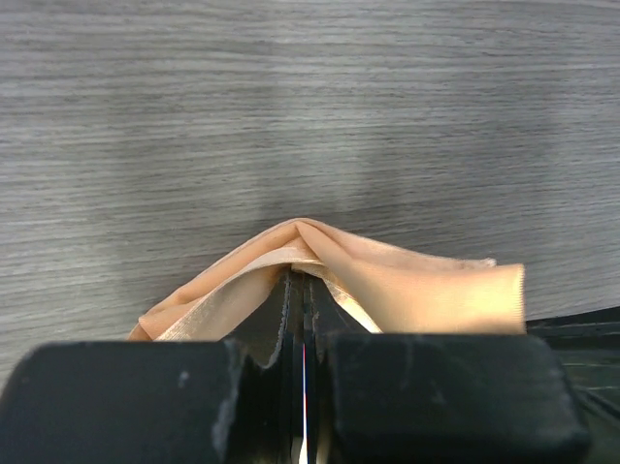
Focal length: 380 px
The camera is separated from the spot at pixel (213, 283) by 141 millimetres.
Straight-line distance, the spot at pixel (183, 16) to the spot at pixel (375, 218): 104 millimetres.
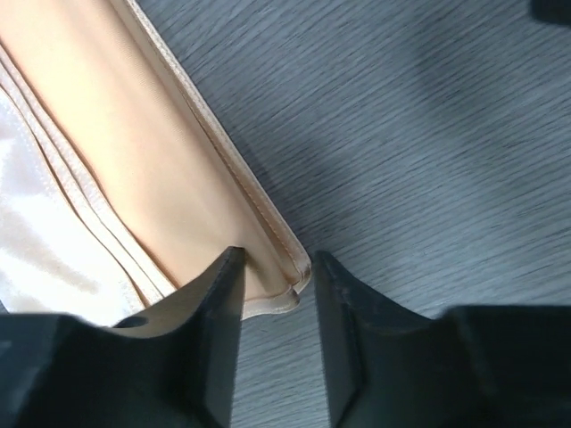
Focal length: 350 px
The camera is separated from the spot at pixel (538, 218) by 129 millimetres.
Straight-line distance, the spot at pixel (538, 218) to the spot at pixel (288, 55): 112 millimetres.
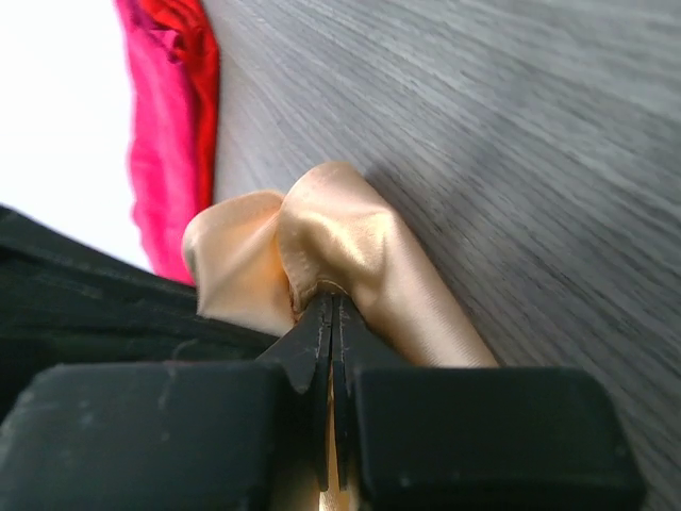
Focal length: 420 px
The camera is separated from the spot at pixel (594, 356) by 78 millimetres.
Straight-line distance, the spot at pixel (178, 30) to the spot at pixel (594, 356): 329 millimetres.
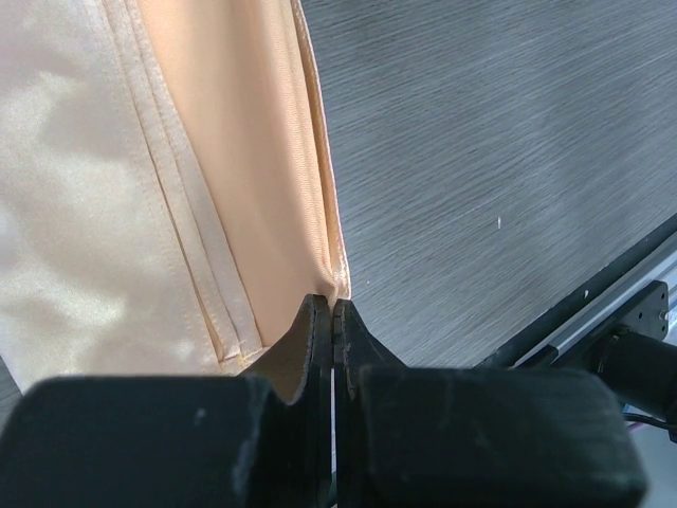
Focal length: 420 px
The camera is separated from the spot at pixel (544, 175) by 303 millimetres.
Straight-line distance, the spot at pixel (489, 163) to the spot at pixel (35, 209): 248 millimetres.
